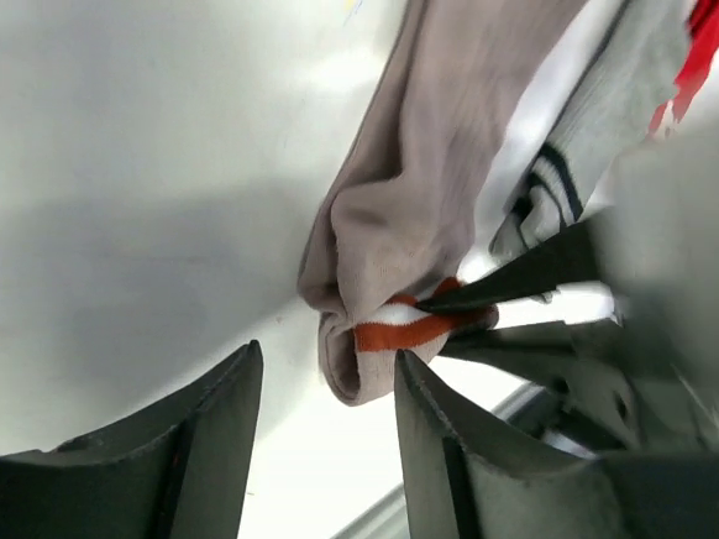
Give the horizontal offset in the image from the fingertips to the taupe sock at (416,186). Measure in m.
0.031 metres to the right

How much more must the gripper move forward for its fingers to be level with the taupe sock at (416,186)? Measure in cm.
6.6 centimetres

